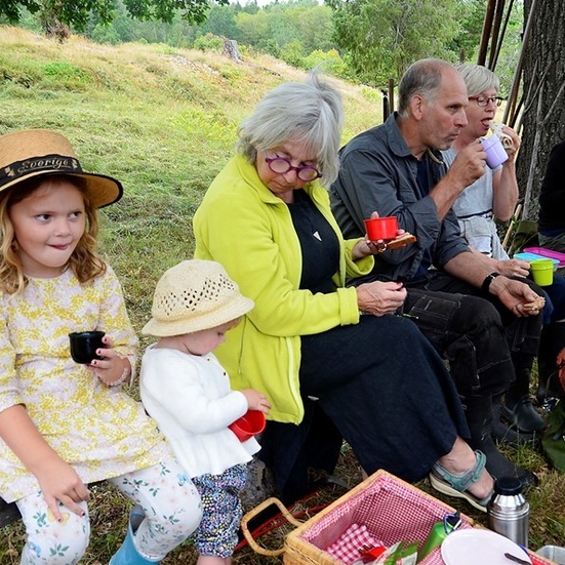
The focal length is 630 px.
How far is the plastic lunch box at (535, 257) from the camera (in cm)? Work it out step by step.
Endpoints: (515, 253), (564, 266)
Real span ≈ 28.6 cm
Span in the image = √((564 - 515)² + (266 - 253)²) = 51 px
Distance = focal length × real span / span in the image = 630 × 28.6 / 51 = 353.3 cm
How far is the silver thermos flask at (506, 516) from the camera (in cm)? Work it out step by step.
Endpoints: (514, 477), (511, 540)
Real span ≈ 22.1 cm
Span in the image = √((514 - 511)² + (540 - 477)²) = 63 px
Distance = focal length × real span / span in the image = 630 × 22.1 / 63 = 221.0 cm
